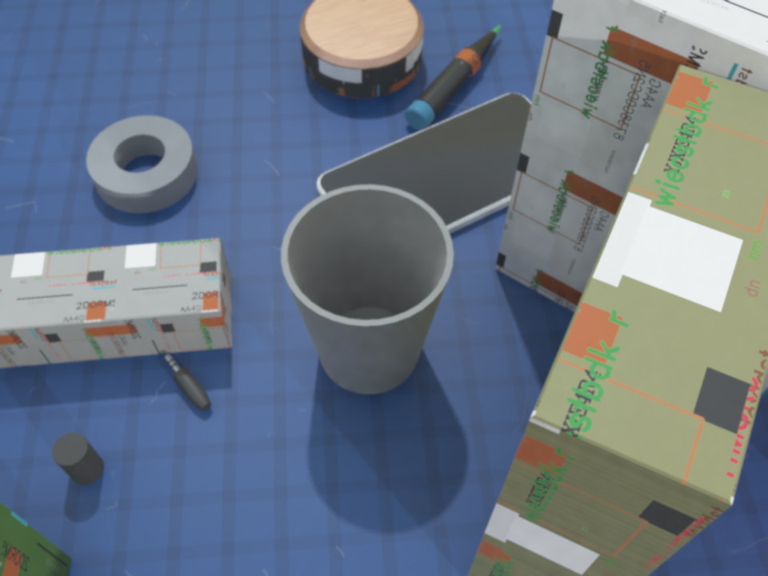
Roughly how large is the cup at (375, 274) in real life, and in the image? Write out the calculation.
Physical size ≈ 10.2 cm
Endpoints: (339, 189), (414, 366)
Size in pixels = √((414 − 339)² + (366 − 189)²) = 192 px
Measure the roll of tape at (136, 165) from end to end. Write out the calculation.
Physical size ≈ 6.3 cm
Endpoints: (93, 180), (192, 147)
Size in pixels = √((192 − 93)² + (180 − 147)²) = 104 px
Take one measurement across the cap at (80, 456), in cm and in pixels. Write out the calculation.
Physical size ≈ 1.7 cm
Endpoints: (65, 471), (91, 446)
Size in pixels = √((91 − 65)² + (471 − 446)²) = 36 px
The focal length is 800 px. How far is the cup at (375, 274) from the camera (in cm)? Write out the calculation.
Depth = focal length × physical size / size in pixels = 800 × 10.2 / 192 = 42.5 cm
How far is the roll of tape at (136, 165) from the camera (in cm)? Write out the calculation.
Depth = focal length × physical size / size in pixels = 800 × 6.3 / 104 = 48.5 cm
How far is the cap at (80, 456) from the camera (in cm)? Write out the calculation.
Depth = focal length × physical size / size in pixels = 800 × 1.7 / 36 = 37.8 cm
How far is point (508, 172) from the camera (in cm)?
51.2
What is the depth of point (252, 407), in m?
0.432
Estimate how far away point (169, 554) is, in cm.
39.0
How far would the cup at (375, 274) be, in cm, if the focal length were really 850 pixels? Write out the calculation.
Depth = focal length × physical size / size in pixels = 850 × 10.2 / 192 = 45.2 cm
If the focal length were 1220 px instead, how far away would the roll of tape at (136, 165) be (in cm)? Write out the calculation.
Depth = focal length × physical size / size in pixels = 1220 × 6.3 / 104 = 73.9 cm
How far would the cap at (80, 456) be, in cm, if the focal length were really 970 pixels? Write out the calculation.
Depth = focal length × physical size / size in pixels = 970 × 1.7 / 36 = 45.8 cm
